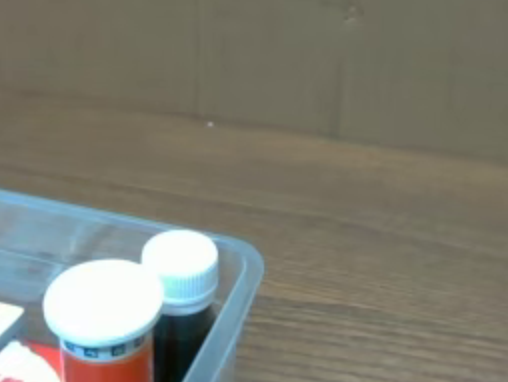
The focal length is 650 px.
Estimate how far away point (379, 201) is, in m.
0.53
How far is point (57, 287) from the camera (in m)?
0.19
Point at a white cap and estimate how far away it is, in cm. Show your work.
Location: (179, 253)
Edge pixels: (180, 231), (180, 315)
Size in the image = 315 - 231 = 84 px
True size ≈ 3.3 cm
Depth = focal length * true size / size in the image = 650 * 3.3 / 84 = 25.5 cm
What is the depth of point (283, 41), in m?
0.62
